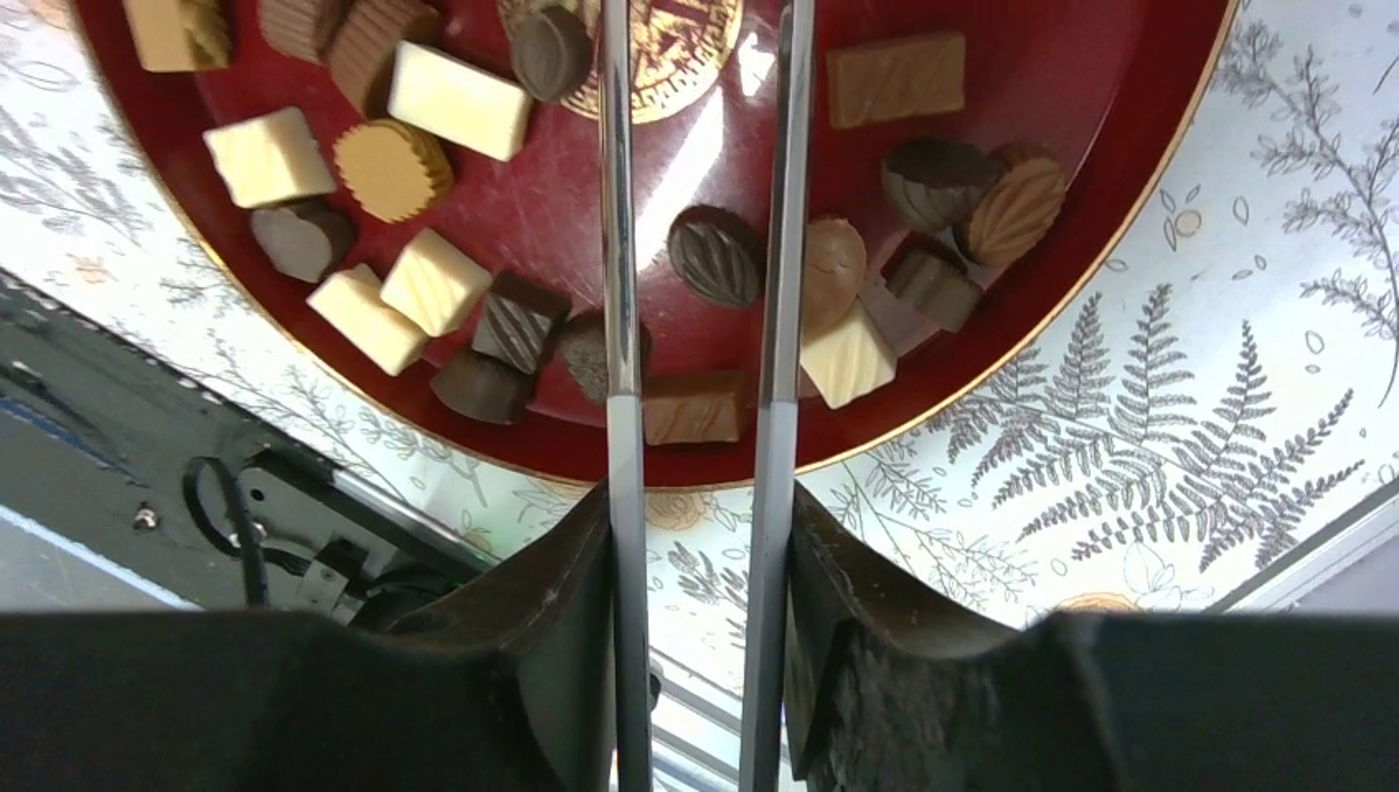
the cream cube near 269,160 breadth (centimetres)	3.0
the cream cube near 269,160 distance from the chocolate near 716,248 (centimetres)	14.0
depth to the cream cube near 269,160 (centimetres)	21.7
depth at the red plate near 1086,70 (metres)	0.192
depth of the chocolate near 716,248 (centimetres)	21.1
